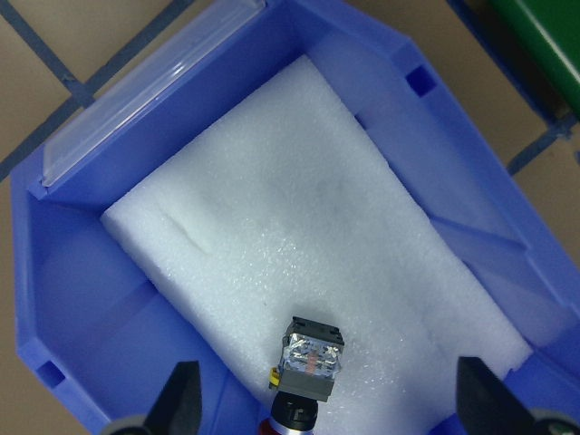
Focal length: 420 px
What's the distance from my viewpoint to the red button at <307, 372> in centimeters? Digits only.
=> 25.4
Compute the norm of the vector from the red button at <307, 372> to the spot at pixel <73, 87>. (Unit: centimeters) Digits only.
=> 24.7
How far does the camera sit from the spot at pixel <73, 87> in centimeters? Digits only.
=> 29.1
